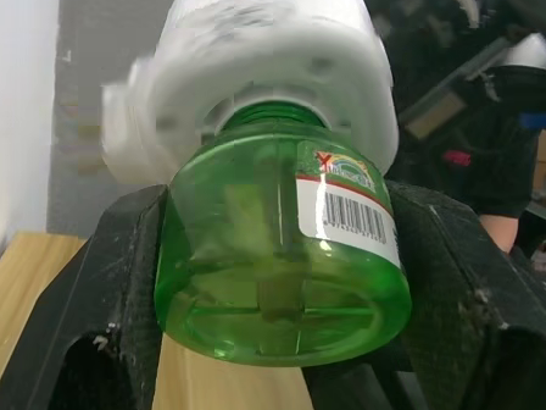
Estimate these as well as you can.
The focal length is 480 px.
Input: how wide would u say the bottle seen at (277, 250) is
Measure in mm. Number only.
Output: 38
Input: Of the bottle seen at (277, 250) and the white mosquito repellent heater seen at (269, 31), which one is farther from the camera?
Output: white mosquito repellent heater
